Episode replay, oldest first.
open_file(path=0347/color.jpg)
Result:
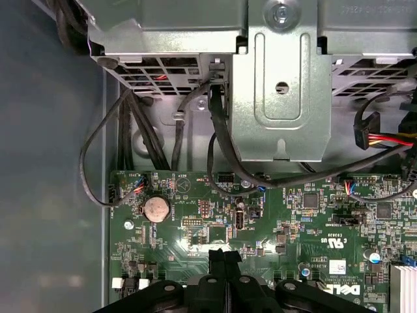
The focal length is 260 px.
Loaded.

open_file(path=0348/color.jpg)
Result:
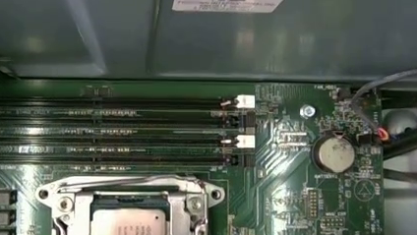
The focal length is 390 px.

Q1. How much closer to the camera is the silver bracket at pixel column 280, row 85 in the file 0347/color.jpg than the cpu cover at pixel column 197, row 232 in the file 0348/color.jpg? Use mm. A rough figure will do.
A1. 83 mm

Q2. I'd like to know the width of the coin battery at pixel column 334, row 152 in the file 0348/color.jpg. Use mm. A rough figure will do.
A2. 23 mm

